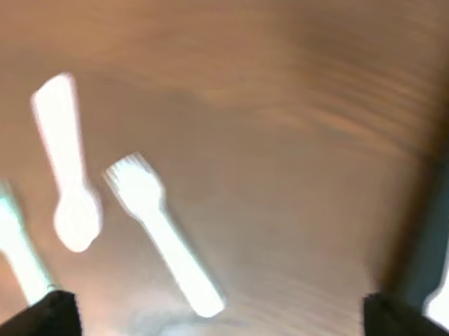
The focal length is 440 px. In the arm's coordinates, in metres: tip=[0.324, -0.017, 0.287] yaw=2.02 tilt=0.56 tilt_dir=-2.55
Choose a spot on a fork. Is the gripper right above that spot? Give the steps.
Fork: pixel (135, 182)
Spot straight below the gripper: (242, 229)
Offset right in the image ≈ -0.100 m
Offset up in the image ≈ 0.041 m
Image right, in the arm's axes = (cos(yaw), sin(yaw)) = (cos(2.02), sin(2.02)) = (-0.434, 0.901)
Image up, in the arm's axes = (-sin(yaw), cos(yaw)) = (-0.901, -0.434)
Move = offset right * image right + offset up * image up = -0.100 * (-0.434, 0.901) + 0.041 * (-0.901, -0.434) = (0.006, -0.108) m
Goal = tip + move = (0.324, -0.017) + (0.006, -0.108) = (0.330, -0.125) m
Distance to move = sqrt(0.006^2 + (-0.108)^2) = 0.108 m
Lined up (within 0.02 m)? 0.108 >= 0.02, so no
